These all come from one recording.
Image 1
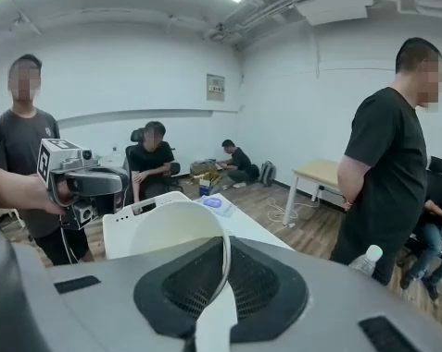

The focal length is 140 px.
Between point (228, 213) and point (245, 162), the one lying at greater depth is point (245, 162).
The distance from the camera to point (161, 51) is 187 cm.
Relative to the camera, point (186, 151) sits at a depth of 287 cm.
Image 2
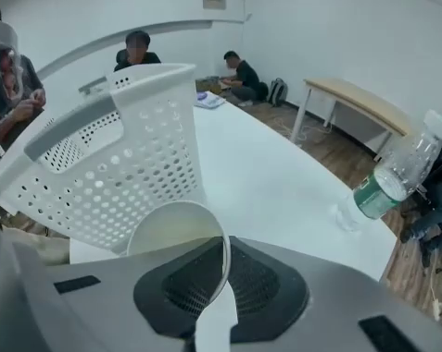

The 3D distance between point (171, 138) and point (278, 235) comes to 22 cm.
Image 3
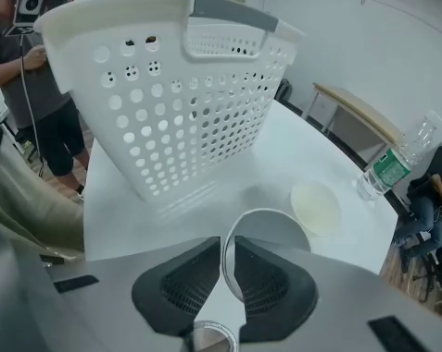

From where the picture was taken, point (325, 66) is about 146 cm away.
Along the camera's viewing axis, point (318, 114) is 191 cm out.
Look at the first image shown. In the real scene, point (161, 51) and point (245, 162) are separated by 257 cm, point to point.
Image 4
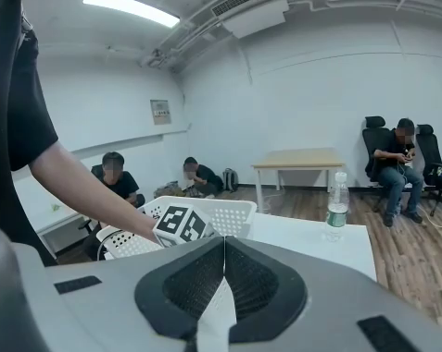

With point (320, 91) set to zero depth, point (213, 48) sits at 64 cm.
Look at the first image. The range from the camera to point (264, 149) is 285 cm.
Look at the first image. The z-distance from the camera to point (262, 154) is 292 cm.
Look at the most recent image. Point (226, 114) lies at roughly 270 cm from the camera.
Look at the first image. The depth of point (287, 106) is 223 cm.
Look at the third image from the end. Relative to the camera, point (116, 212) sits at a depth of 16 cm.
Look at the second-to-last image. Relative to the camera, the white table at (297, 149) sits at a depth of 31 cm.
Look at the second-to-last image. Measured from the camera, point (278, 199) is 23 cm away.
